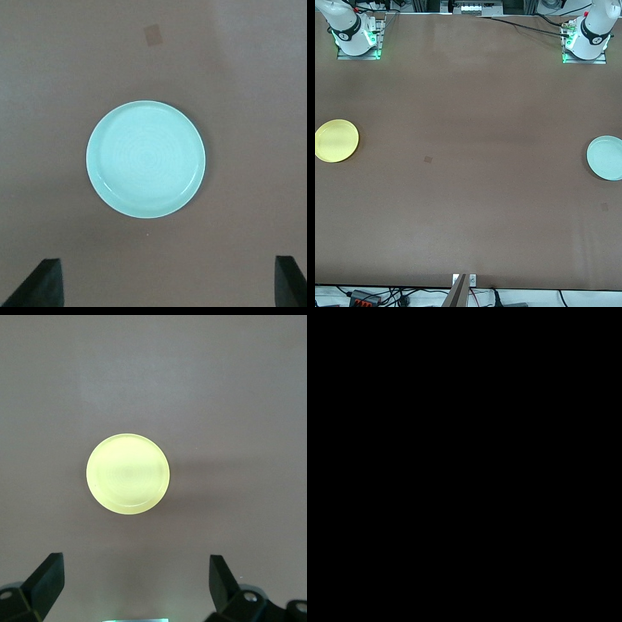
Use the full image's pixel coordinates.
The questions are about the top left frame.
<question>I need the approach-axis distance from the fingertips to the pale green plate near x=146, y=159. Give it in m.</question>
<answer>0.407m.</answer>
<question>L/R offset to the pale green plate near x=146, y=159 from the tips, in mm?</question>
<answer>65mm to the left.</answer>
